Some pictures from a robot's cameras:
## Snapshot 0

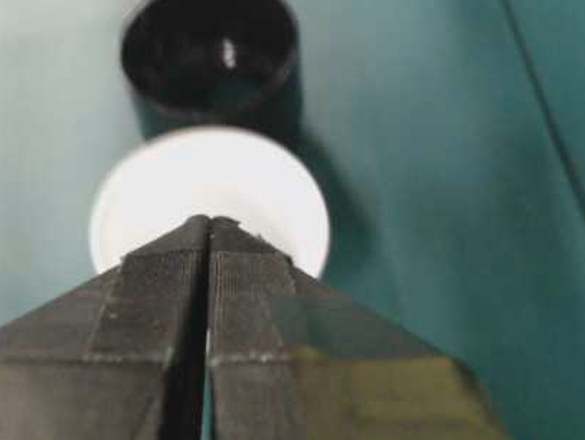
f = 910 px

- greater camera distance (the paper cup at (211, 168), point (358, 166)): point (358, 166)
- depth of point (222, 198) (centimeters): 32.1
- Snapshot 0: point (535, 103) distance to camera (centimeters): 40.3
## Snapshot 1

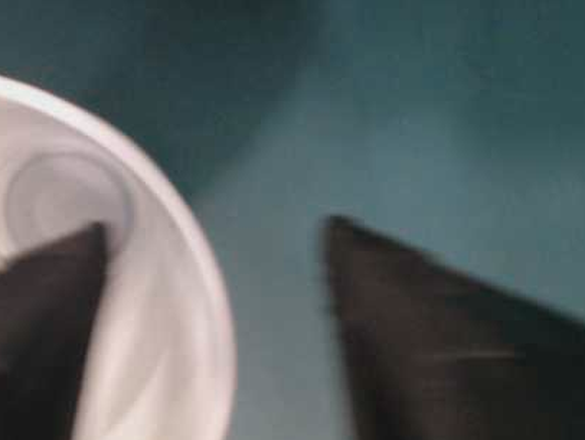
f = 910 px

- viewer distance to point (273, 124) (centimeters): 19.6
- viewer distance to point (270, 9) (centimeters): 19.0
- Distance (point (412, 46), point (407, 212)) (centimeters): 3.6
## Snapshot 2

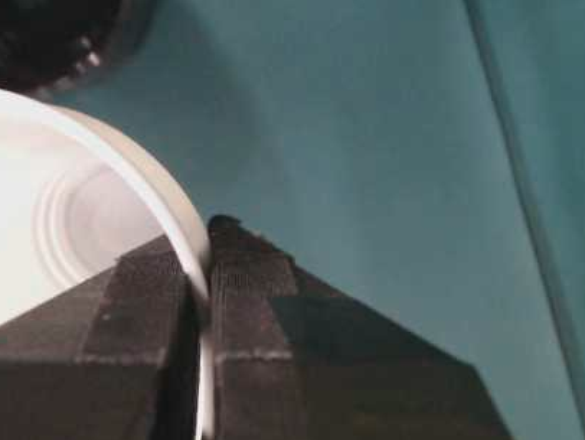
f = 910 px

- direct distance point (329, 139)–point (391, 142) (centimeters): 2.3
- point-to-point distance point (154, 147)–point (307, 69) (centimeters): 6.5
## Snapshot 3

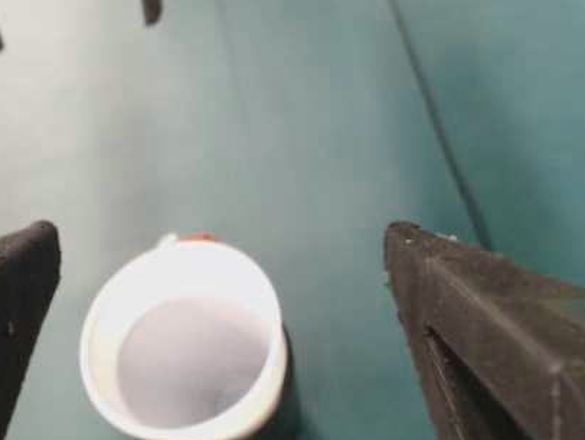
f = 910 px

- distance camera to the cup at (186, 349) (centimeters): 37.9
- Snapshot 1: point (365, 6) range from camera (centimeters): 19.0
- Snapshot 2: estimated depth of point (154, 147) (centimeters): 34.5
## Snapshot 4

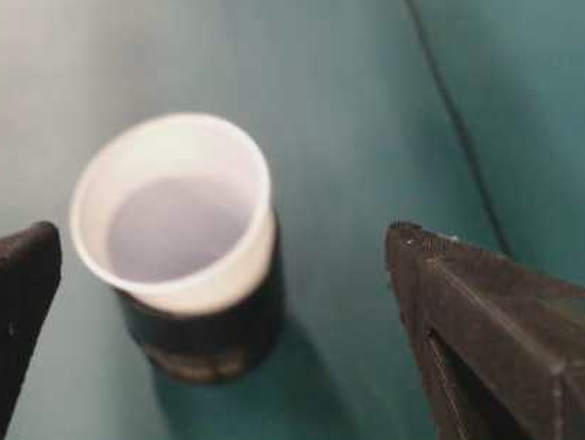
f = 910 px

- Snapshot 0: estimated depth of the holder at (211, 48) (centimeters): 39.6
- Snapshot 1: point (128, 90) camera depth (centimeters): 19.3
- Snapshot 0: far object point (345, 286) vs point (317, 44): point (317, 44)
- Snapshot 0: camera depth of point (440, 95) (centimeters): 40.8
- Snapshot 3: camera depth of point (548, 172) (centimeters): 46.6
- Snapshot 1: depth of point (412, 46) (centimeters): 19.3
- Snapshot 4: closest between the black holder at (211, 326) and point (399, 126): black holder at (211, 326)
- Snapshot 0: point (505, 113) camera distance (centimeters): 40.1
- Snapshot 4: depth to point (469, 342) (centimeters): 9.0
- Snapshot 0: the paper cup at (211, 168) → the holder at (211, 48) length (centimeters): 9.6
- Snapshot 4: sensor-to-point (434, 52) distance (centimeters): 49.6
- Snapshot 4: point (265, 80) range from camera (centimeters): 49.0
